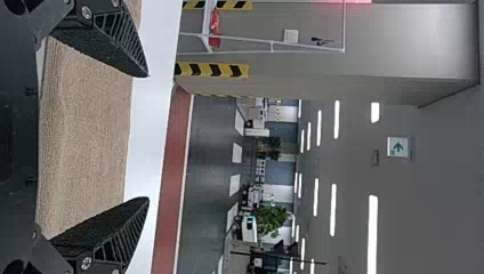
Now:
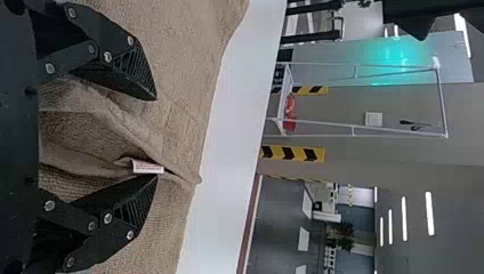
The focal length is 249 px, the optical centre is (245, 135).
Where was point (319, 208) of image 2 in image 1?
[250, 125]
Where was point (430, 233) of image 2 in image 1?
[335, 137]
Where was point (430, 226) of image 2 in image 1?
[336, 131]
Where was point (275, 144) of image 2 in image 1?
[203, 61]
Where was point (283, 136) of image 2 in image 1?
[210, 53]
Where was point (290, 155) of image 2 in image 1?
[217, 72]
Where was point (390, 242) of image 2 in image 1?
[308, 149]
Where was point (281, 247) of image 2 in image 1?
[216, 160]
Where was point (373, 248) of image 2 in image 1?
[296, 155]
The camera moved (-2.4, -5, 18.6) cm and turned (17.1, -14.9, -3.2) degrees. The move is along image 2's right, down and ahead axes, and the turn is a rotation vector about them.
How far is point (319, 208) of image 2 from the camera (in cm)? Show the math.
Same point in image 1: (250, 125)
Lens distortion: small
Corrected for the turn = (250, 125) rotated by (-17.1, 14.9, 3.2) degrees = (317, 205)
Disparity in y = 205 - 208 = -3 px, too small to triangulate
Depth by eye ~ 859.1 cm
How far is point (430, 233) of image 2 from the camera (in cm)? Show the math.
Same point in image 1: (335, 137)
Lens distortion: small
Corrected for the turn = (335, 137) rotated by (-17.1, 14.9, 3.2) degrees = (424, 229)
Disparity in x = 424 - 430 = -6 px, too small to triangulate
Depth by eye ~ 501.0 cm
